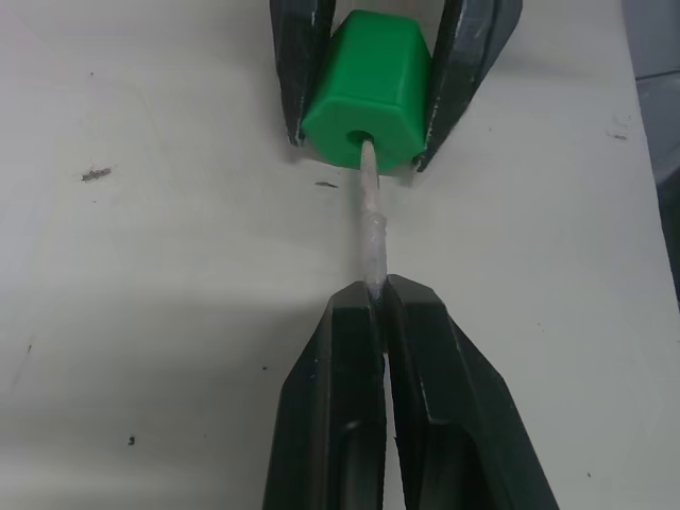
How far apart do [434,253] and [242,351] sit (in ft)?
0.18

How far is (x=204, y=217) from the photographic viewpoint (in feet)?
0.36

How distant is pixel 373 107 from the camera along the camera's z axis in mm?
94

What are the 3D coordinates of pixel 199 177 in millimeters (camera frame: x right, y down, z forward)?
(-38, -21, 113)

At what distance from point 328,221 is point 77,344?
67 mm

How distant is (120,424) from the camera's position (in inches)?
3.60

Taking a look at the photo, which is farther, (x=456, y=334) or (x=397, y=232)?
(x=397, y=232)

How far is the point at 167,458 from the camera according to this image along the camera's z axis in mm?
90

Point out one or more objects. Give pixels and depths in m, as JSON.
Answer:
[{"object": "green block", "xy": [367, 91], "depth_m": 0.094}]

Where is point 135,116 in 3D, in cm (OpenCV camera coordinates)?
(-5.8, -3.9, 11.8)

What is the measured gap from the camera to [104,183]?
0.11m

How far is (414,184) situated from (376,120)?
0.03 meters

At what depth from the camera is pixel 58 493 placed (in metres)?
0.09

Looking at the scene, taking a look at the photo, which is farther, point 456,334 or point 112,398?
point 112,398

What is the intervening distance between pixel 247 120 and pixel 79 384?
0.08m

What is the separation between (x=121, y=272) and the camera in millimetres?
103

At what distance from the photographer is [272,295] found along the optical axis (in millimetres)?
104
